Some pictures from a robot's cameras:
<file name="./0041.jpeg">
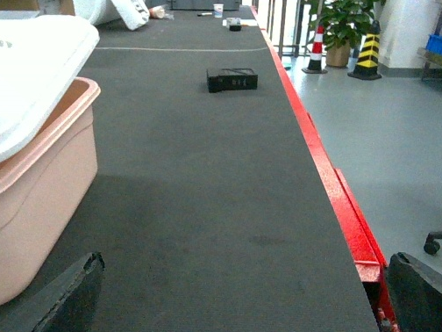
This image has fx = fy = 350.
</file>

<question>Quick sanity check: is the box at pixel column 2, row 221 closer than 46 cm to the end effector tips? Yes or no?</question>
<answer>Yes.</answer>
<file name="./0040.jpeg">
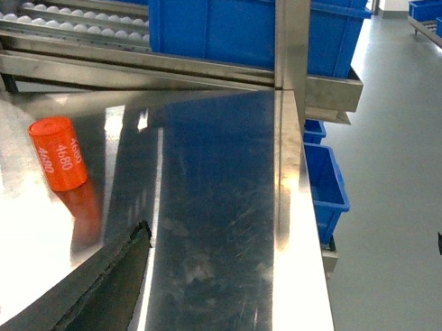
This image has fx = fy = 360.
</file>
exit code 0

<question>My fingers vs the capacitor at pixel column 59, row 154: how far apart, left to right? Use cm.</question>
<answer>left 24.9</answer>
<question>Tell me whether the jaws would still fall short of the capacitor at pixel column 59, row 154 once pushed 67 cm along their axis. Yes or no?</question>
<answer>No.</answer>
